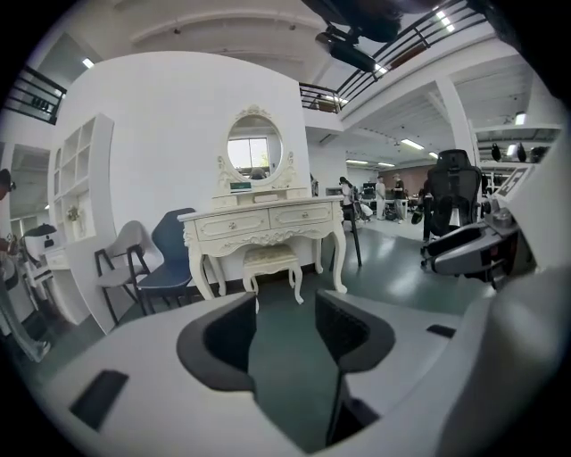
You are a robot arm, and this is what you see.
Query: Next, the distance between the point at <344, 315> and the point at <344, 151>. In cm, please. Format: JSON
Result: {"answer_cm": 477.7}
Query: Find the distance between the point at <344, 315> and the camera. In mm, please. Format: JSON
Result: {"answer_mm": 60}
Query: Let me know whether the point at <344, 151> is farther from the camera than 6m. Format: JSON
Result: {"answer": false}
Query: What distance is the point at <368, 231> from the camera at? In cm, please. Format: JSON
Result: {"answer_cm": 251.4}
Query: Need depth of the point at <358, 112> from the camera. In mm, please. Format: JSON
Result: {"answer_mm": 2023}
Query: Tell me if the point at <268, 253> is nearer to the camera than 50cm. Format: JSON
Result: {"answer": false}
